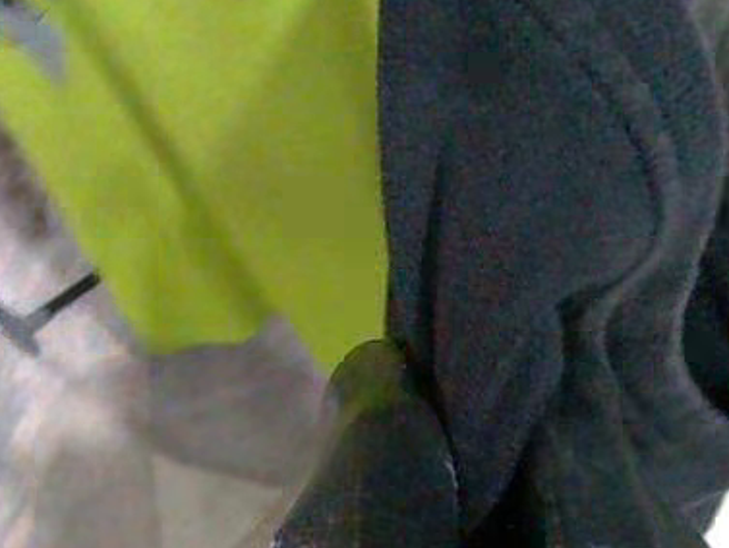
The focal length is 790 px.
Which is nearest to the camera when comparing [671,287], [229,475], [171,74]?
[671,287]

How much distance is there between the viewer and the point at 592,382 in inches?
2.83

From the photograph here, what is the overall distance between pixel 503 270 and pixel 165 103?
428 mm

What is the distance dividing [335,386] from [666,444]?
0.046 m

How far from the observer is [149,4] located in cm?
42.1

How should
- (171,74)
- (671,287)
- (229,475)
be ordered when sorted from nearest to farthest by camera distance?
(671,287)
(171,74)
(229,475)

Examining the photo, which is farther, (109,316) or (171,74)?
(109,316)

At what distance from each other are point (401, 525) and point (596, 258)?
1.15 inches

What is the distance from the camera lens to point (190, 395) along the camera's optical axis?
0.859 m

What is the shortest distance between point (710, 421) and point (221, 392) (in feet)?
2.586

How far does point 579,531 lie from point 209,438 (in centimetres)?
80.3

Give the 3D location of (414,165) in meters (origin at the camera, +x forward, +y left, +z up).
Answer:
(0.077, -0.005, 0.010)

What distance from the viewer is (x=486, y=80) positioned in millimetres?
71

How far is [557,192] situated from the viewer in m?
0.069

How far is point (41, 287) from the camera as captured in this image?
976 mm

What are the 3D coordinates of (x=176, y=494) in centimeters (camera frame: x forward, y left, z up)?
(79.9, 19.1, -22.6)

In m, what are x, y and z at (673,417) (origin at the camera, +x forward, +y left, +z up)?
(0.096, -0.039, -0.018)

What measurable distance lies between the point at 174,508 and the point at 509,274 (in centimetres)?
78.7

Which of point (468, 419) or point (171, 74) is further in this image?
point (171, 74)

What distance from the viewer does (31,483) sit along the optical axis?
0.850 meters

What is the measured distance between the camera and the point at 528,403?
0.220ft

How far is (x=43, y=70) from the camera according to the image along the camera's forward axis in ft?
1.559

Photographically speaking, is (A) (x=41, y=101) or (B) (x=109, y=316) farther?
(B) (x=109, y=316)
